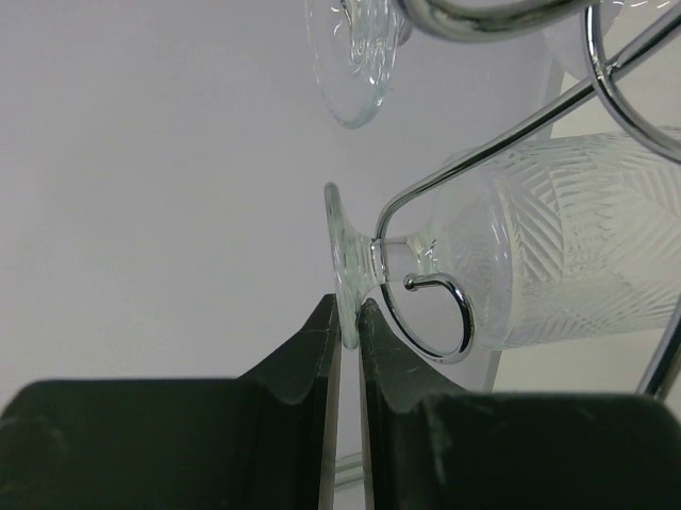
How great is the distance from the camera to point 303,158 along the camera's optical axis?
433mm

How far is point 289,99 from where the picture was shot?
40.4cm

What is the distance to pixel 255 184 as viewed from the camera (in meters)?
0.428

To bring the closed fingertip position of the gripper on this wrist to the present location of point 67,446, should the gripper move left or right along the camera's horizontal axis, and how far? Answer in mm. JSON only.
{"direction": "left", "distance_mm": 22}

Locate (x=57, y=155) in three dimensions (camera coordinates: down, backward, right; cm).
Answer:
(-8.8, -35.9, -25.2)

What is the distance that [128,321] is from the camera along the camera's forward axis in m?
0.443

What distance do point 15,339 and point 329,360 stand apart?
45.8 centimetres

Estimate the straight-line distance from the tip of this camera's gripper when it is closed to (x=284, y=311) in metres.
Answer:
0.363

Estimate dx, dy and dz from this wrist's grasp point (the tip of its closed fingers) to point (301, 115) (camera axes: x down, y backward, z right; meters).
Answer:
(-0.159, -0.265, -0.045)

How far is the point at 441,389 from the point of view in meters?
0.072

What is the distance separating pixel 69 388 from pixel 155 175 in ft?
1.317

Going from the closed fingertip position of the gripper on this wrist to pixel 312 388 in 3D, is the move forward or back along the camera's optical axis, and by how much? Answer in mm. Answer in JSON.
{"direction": "back", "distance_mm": 77}

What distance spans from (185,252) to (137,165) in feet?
0.322

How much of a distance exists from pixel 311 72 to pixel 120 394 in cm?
41.4

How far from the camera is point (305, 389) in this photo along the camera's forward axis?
71 mm

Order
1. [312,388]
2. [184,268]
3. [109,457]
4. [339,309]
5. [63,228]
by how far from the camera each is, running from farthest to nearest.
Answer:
[184,268], [63,228], [339,309], [312,388], [109,457]

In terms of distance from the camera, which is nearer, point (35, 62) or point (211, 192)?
point (35, 62)

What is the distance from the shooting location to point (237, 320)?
48.6 cm

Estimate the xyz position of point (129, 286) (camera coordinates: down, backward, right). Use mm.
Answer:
(32, -428, -224)

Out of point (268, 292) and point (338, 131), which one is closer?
point (338, 131)

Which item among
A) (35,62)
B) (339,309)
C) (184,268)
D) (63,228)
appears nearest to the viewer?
(339,309)

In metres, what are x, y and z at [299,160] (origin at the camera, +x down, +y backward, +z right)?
(-0.099, -0.432, -0.048)

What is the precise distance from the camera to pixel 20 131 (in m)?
0.344

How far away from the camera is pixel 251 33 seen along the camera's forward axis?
1.216 ft

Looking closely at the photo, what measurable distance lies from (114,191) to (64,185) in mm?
40

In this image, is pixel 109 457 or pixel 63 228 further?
pixel 63 228

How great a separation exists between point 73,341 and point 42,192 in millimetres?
161
